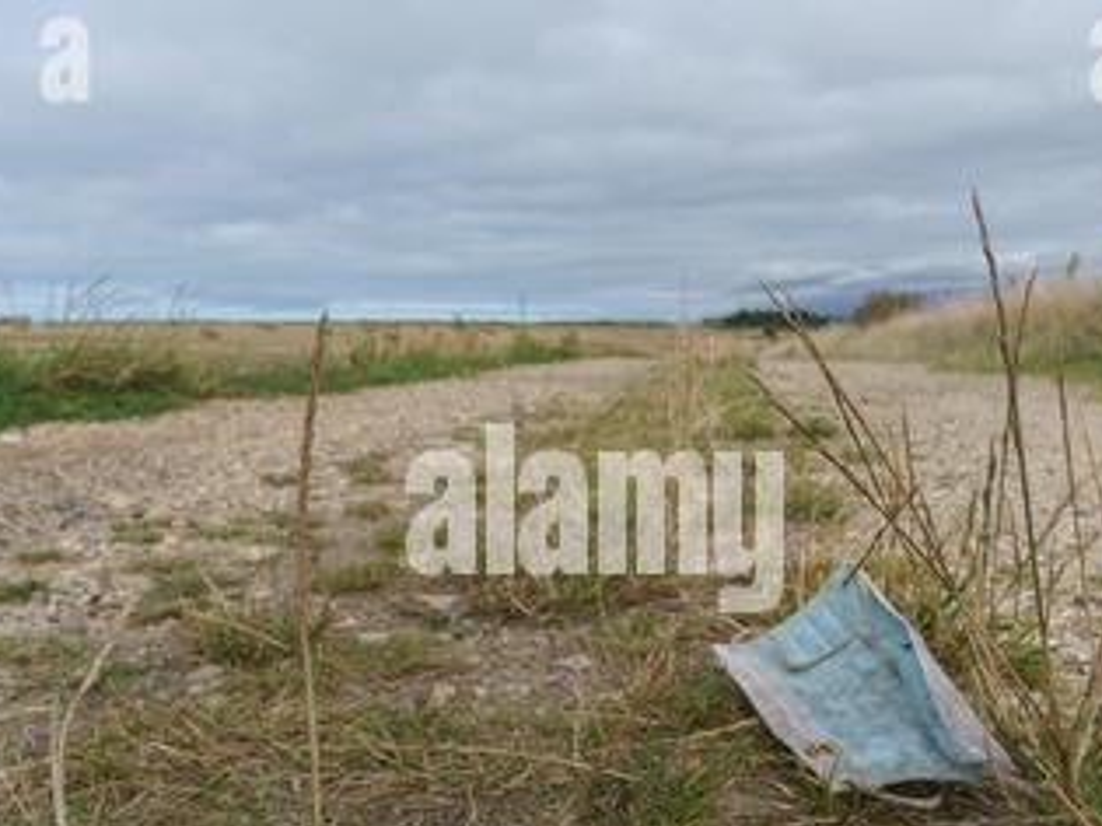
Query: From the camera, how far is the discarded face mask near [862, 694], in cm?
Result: 71.0 cm
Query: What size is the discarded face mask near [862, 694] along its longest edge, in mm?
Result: 160 mm
